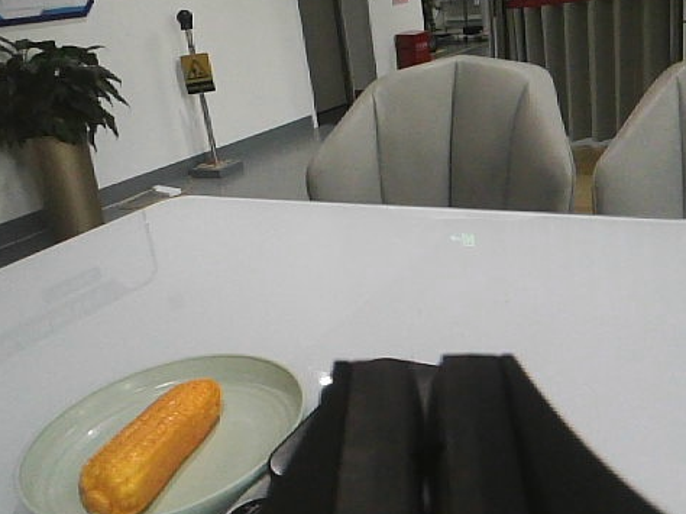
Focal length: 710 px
approx. length of the corn - 12.6 cm.
the corn width across - 4.5 cm.
the corn depth from viewpoint - 45.1 cm.
